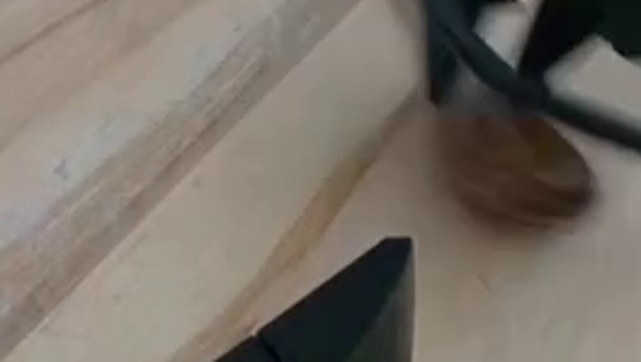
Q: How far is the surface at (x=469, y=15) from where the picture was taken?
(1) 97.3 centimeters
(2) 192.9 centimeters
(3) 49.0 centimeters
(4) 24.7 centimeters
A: (4)
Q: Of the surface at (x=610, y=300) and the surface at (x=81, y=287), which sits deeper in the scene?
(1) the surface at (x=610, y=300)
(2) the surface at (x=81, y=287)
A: (1)
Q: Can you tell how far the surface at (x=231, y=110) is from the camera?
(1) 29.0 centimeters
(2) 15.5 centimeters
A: (1)
